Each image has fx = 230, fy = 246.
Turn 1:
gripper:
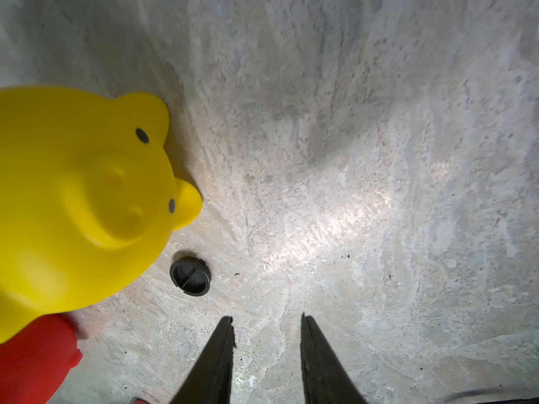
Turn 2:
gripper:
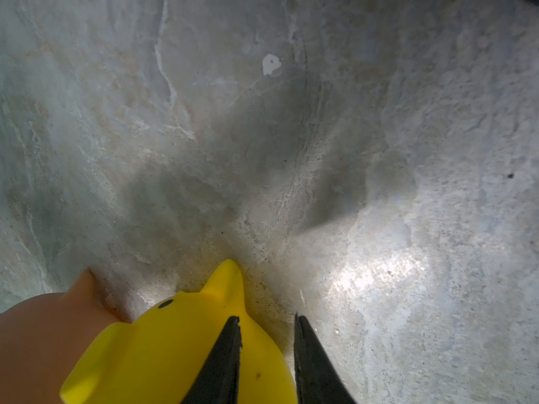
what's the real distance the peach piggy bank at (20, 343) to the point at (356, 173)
Around 9.3 in.
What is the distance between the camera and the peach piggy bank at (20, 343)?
Its depth is about 5.8 in.
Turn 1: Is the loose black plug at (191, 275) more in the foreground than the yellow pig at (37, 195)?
no
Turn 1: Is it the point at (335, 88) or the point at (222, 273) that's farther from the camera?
The point at (222, 273), by depth.
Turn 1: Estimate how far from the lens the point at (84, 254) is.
I'd say 3.4 in.
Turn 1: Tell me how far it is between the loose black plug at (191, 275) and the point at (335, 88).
approx 6.8 in
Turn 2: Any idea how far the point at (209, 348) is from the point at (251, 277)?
Close to 2.4 in.
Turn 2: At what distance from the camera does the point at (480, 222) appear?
That's 3.9 in.
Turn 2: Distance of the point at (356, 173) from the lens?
4.3 in or so.
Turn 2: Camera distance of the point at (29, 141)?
Around 7.0 in.
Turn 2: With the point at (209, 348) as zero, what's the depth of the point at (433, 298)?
By about 0.9 in.
